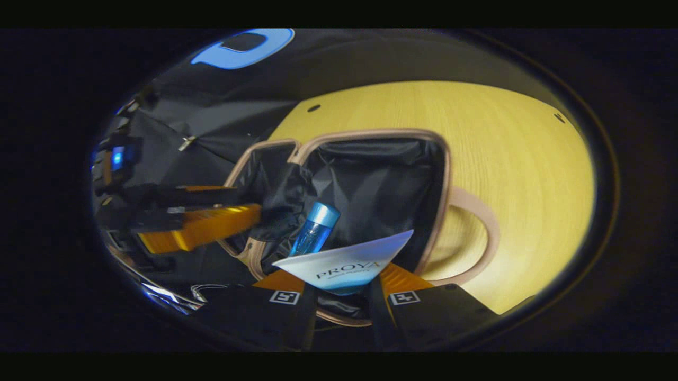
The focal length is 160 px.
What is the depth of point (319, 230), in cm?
23.2
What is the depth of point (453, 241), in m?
0.173
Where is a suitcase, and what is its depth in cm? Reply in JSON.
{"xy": [381, 174], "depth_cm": 24.5}
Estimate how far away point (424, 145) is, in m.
0.179
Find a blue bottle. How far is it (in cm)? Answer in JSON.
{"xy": [315, 230], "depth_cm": 23.1}
